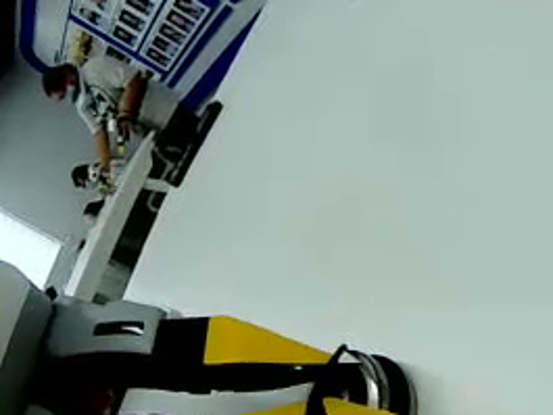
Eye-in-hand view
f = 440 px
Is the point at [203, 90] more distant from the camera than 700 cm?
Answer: No
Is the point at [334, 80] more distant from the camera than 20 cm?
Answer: Yes
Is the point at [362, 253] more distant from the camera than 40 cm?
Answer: No
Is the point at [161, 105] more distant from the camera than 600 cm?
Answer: No
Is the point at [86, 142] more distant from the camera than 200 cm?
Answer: Yes
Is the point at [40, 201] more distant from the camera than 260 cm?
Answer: Yes
